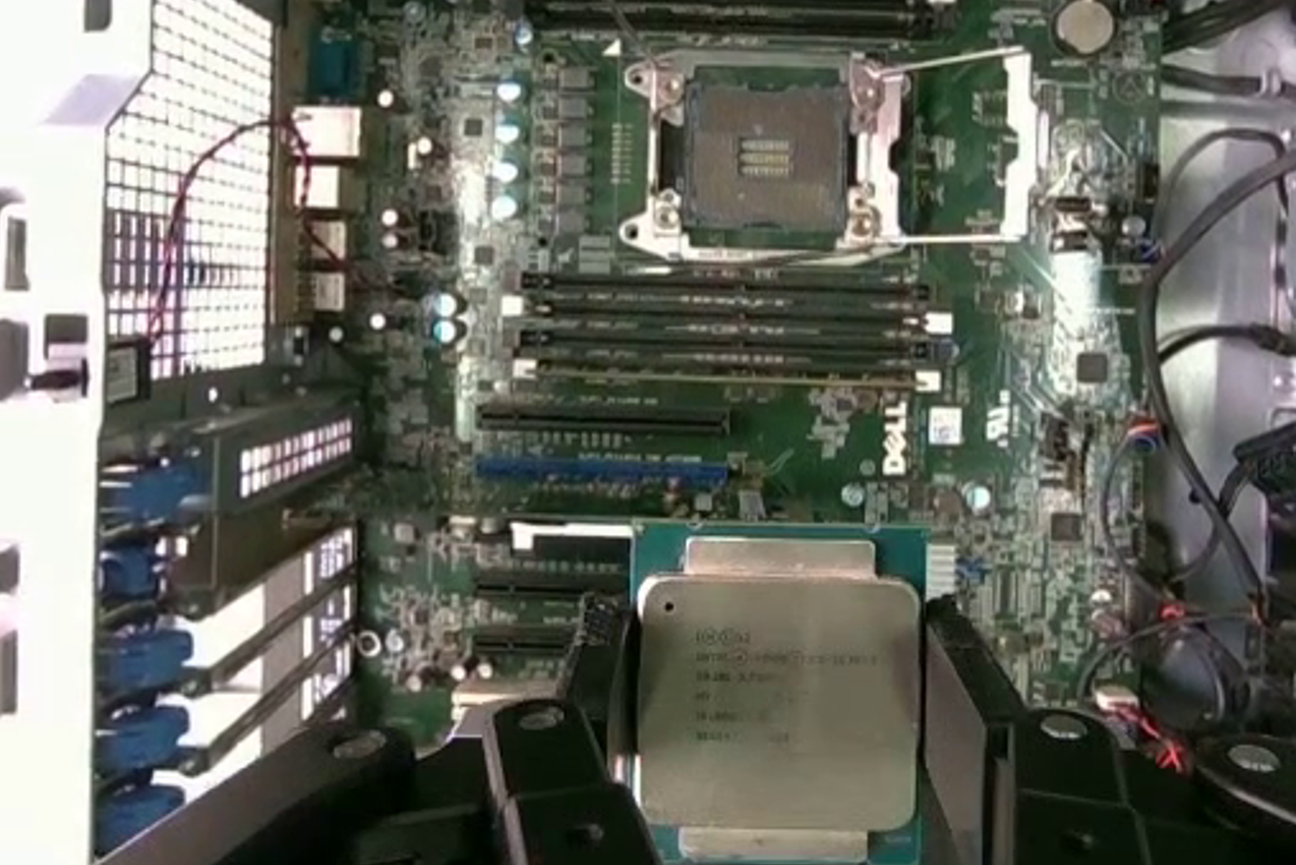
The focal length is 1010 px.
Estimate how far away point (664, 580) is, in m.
0.151
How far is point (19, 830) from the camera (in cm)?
21.7
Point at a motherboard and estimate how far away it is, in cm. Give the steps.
Pixel: (736, 215)
Opposite edges: (326, 330), (1134, 295)
Span in pixels = sqrt((1134 - 326)^2 + (330 - 295)^2) = 809 px
Actual span ≈ 29.2 cm
Depth = focal length * actual span / span in pixels = 1010 * 29.2 / 809 = 36.5 cm
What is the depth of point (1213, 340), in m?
0.382
